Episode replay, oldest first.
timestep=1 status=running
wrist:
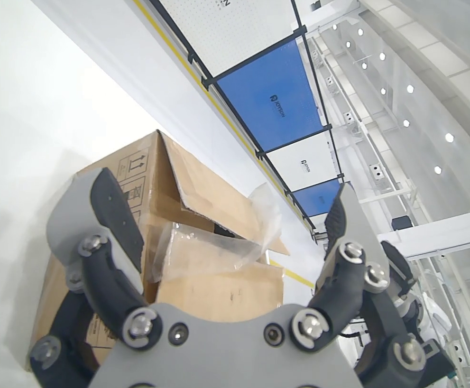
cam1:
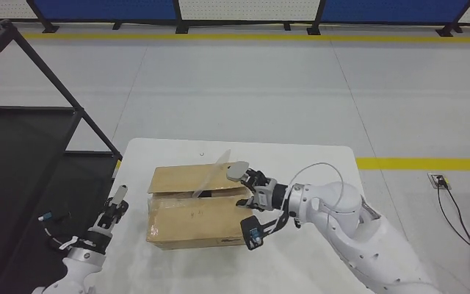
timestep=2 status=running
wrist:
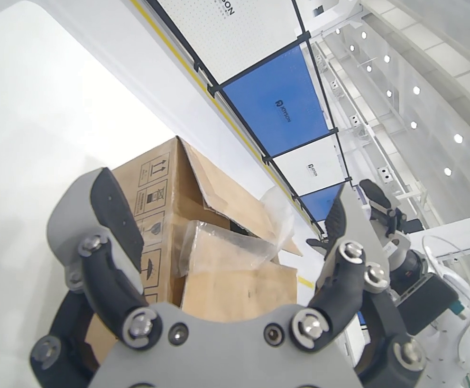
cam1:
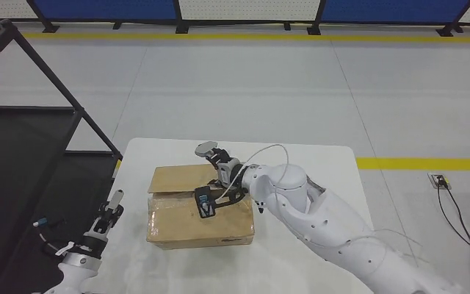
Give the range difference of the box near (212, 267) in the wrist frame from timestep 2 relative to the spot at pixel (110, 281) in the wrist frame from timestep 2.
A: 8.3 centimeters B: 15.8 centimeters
B

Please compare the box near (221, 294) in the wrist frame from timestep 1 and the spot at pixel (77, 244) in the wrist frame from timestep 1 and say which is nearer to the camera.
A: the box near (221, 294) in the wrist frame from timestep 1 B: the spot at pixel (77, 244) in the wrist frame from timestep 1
B

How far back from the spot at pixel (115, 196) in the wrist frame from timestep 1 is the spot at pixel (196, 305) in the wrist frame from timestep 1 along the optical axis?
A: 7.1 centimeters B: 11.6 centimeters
B

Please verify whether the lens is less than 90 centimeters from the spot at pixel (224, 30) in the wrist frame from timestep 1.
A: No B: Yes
A

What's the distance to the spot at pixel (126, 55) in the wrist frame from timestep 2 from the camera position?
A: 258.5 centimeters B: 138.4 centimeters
B

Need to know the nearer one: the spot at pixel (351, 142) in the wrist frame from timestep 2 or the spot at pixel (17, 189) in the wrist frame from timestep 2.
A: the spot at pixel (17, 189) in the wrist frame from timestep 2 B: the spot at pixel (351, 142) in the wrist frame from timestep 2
A

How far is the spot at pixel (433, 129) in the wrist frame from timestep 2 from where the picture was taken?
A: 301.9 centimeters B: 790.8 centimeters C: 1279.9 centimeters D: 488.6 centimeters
D

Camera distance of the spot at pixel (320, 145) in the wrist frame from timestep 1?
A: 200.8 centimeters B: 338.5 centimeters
B

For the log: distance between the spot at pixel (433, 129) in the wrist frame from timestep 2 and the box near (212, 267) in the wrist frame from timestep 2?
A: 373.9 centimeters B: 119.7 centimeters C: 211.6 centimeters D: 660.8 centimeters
D

